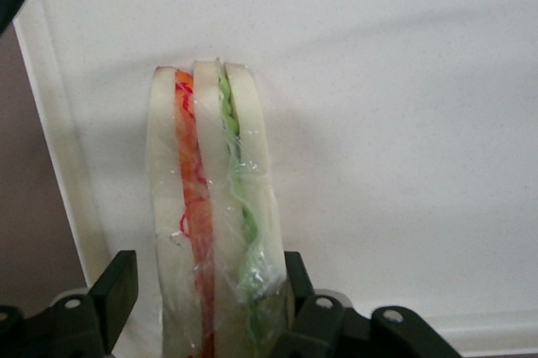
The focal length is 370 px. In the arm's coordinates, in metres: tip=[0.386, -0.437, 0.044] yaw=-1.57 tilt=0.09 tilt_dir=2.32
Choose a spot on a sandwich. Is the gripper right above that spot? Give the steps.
Sandwich: pixel (209, 228)
Spot straight below the gripper: (211, 265)
Offset right in the image ≈ 0.004 m
Offset up in the image ≈ 0.030 m
Image right, in the arm's axes = (cos(yaw), sin(yaw)) = (cos(-1.57), sin(-1.57)) = (0.001, -1.000)
Image up, in the arm's axes = (-sin(yaw), cos(yaw)) = (1.000, 0.001)
Move = offset right × image right + offset up × image up = 0.004 × (0.001, -1.000) + 0.030 × (1.000, 0.001) = (0.030, -0.004) m
Target = tip + move = (0.386, -0.437) + (0.030, -0.004) = (0.416, -0.441) m
Distance to move = √(0.030² + (-0.004)²) = 0.030 m
Lined up (within 0.02 m)? 0.030 ≥ 0.02, so no
